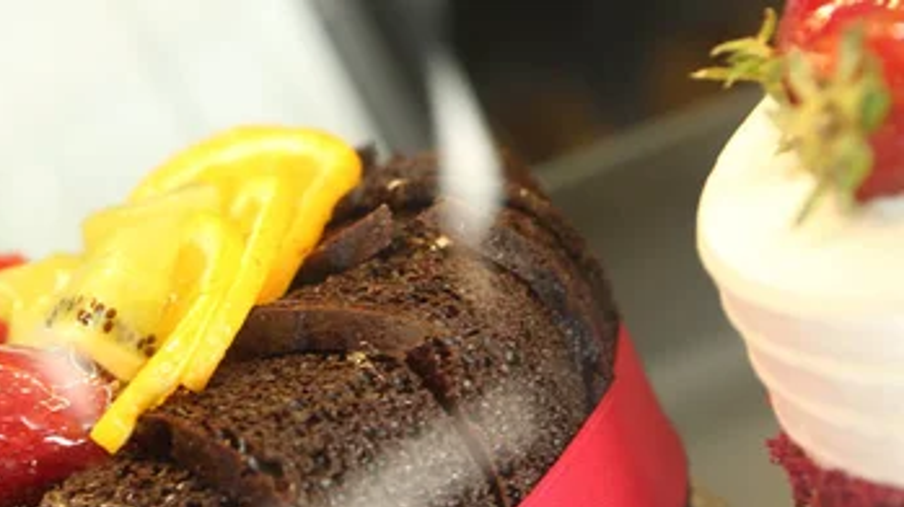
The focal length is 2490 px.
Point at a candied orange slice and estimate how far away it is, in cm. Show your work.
Pixel: (187, 329)
Endpoints: (115, 451), (234, 226)
Apparent span = √((234 - 115)² + (451 - 226)²) = 255 px
Actual span ≈ 4.3 cm
Depth = focal length · actual span / apparent span = 2490 · 4.3 / 255 = 42.0 cm
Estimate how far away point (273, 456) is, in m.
0.397
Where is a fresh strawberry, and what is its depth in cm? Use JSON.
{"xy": [6, 422], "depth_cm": 41.4}
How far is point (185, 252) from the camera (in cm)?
43.1
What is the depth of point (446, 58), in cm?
59.0
